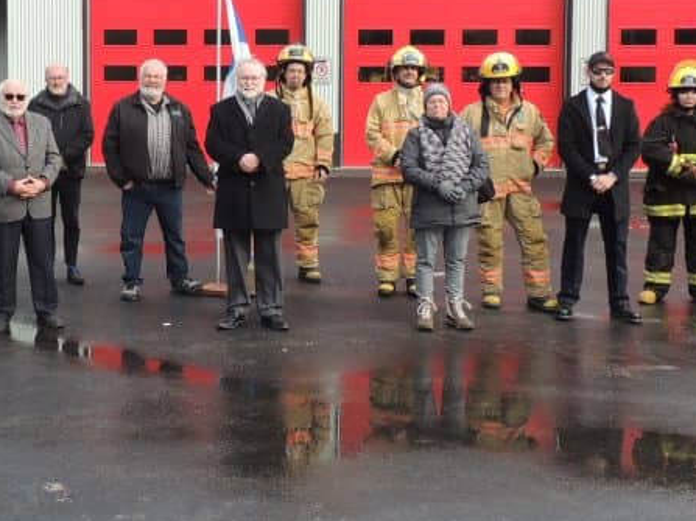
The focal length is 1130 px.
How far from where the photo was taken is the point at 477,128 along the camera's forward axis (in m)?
9.04

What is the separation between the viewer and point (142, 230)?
29.9ft

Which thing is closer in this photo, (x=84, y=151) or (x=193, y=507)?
(x=193, y=507)

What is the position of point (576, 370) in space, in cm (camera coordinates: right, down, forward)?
(138, 66, 721)

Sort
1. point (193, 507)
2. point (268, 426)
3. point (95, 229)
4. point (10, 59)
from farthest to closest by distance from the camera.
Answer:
point (10, 59) > point (95, 229) > point (268, 426) > point (193, 507)

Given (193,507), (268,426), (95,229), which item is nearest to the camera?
(193,507)

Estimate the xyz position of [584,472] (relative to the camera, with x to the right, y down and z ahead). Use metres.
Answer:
(1.06, 0.95, 5.42)

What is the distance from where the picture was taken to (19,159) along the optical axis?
25.6ft

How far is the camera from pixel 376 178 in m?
9.44

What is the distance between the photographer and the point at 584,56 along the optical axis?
18730mm

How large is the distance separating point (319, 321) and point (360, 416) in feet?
7.58

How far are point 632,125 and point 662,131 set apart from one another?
0.42 metres

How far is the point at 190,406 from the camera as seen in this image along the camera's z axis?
20.3 ft

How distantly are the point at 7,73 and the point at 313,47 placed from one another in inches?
258

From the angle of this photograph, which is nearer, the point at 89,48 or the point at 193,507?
the point at 193,507

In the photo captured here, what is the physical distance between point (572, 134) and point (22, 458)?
16.6 ft

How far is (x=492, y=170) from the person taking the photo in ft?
29.5

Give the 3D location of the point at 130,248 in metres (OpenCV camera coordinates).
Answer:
(-1.78, -0.10, 9.14)

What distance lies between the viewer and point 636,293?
385 inches

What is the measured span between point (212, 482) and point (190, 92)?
1451 centimetres

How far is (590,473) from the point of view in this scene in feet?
17.7

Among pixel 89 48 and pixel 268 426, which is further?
pixel 89 48

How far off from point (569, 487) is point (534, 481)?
15cm
